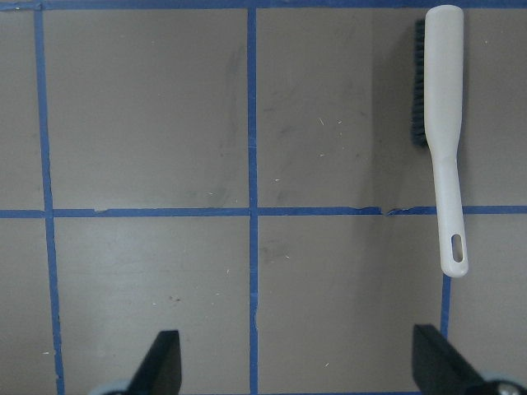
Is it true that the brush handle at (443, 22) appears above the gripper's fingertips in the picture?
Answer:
yes
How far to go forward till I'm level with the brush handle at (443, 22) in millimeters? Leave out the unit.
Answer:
248
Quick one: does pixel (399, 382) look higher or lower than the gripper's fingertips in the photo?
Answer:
lower
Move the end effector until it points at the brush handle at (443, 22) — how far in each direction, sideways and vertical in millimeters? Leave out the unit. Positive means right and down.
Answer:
[165, -211]
